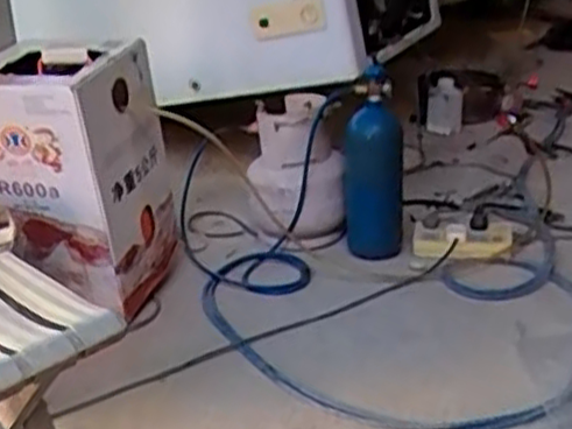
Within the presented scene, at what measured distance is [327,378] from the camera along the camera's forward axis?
4.338 ft

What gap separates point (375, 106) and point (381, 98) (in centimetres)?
1.6

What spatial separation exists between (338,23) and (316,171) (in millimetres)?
279

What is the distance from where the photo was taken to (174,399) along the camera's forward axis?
1188 millimetres

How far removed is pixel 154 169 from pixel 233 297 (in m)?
0.265

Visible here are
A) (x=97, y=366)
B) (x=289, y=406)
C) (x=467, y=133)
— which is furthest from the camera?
(x=467, y=133)

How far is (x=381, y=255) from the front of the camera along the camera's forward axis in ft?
4.950

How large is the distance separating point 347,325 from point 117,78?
55.9cm

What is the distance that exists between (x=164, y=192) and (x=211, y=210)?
0.329m

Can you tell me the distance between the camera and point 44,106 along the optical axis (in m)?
1.147

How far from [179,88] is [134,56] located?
45.3cm

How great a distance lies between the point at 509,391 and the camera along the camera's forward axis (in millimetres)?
1234

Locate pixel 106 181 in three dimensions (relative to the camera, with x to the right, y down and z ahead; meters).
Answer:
(-0.273, -0.050, 1.233)

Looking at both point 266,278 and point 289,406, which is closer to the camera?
point 289,406

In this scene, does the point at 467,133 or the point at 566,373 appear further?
the point at 467,133

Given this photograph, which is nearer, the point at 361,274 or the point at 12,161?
the point at 12,161

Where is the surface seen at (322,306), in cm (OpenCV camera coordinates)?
(6.2, 15.6, 139.8)

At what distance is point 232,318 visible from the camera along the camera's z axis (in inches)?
55.01

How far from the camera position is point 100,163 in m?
1.230

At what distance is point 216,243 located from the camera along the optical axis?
1.624m

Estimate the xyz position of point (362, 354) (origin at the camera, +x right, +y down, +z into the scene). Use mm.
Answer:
(127, 233, 1357)

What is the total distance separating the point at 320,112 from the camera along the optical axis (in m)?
1.454

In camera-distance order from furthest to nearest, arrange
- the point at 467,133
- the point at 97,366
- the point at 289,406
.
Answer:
1. the point at 467,133
2. the point at 97,366
3. the point at 289,406
